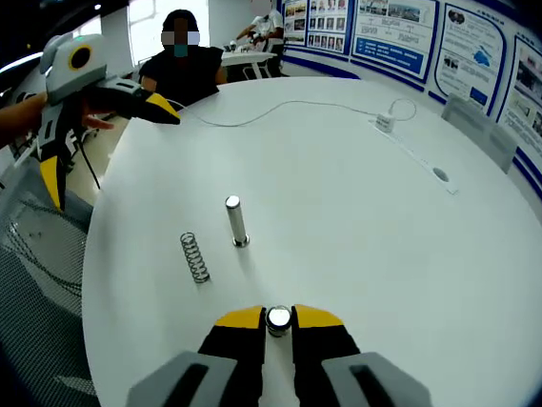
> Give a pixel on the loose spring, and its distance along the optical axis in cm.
(195, 256), 17.5 cm
